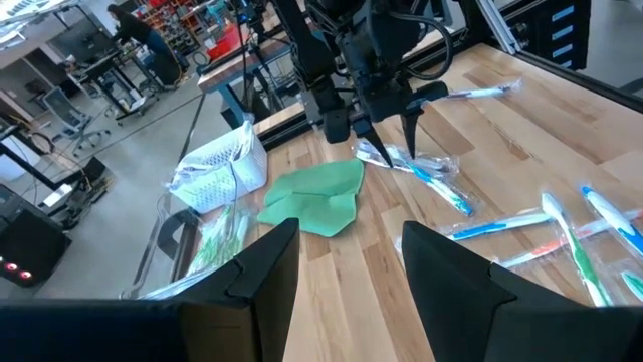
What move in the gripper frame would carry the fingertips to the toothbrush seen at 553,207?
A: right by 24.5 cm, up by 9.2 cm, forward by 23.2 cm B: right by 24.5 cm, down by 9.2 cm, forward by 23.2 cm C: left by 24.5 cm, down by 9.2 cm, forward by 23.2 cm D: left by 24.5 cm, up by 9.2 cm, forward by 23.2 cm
B
